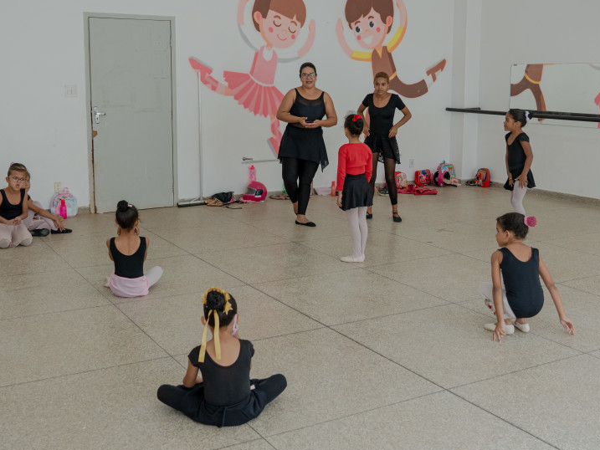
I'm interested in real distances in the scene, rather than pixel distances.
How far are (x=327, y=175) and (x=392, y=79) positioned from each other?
1.66m

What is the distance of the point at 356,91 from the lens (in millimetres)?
10123

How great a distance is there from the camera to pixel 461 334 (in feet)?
15.2

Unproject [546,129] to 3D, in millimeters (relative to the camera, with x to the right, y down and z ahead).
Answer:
(3215, -1253, 9939)

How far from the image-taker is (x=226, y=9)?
893 centimetres

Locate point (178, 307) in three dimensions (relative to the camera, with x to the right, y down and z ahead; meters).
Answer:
(-0.83, 0.56, 5.07)

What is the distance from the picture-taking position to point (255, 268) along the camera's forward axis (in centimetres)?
615

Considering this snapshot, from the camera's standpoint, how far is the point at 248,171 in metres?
9.52

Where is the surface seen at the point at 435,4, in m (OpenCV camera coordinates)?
(1.91, -3.11, 10.63)

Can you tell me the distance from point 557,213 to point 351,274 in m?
3.85

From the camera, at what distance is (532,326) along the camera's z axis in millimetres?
4803

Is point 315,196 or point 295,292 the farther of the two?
point 315,196

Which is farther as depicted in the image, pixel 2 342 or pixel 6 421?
pixel 2 342

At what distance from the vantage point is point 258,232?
24.9 ft

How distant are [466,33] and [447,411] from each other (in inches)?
318

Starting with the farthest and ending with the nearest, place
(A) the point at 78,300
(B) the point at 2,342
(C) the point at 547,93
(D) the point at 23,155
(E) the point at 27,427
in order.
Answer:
(C) the point at 547,93 > (D) the point at 23,155 > (A) the point at 78,300 > (B) the point at 2,342 > (E) the point at 27,427

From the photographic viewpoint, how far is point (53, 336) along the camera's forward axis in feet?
14.6

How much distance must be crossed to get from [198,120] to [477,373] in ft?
19.1

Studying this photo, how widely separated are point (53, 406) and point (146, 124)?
5.58 m

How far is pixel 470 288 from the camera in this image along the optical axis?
5651 mm

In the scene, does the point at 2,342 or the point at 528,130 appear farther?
the point at 528,130

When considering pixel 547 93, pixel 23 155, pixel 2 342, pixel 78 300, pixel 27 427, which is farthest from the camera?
pixel 547 93

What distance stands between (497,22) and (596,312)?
638cm
